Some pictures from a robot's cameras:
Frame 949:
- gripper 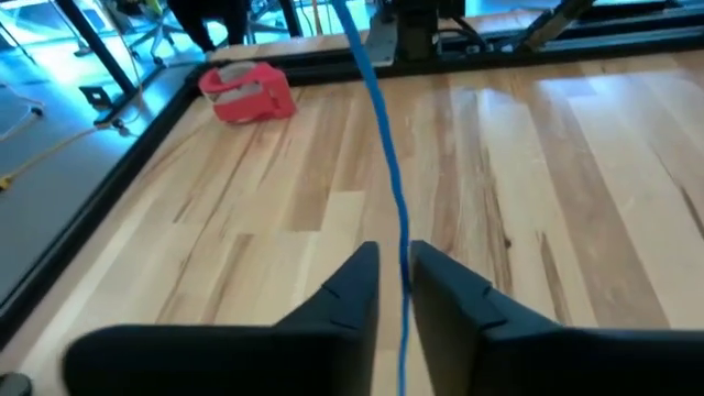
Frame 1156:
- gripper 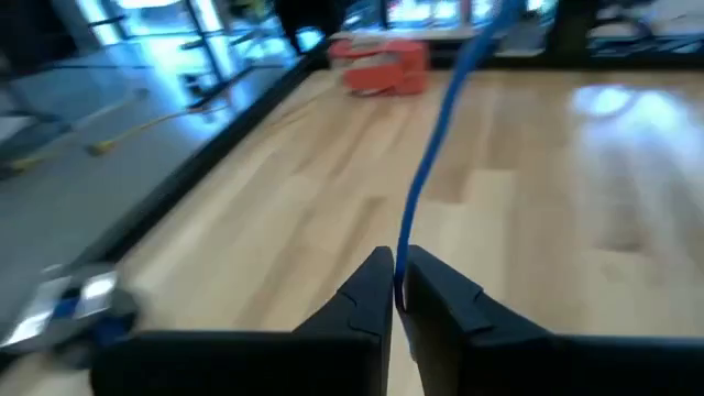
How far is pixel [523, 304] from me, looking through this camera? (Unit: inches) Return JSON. {"answer_in": 9.1}
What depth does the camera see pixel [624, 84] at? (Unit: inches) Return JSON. {"answer_in": 16.6}
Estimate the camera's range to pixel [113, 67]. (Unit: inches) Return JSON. {"answer_in": 154.7}
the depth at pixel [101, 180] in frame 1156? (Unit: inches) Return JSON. {"answer_in": 85.5}
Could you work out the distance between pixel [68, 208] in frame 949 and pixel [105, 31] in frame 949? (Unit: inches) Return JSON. {"answer_in": 77.3}
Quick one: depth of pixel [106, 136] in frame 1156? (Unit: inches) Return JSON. {"answer_in": 104.6}
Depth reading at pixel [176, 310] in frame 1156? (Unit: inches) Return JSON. {"answer_in": 10.5}
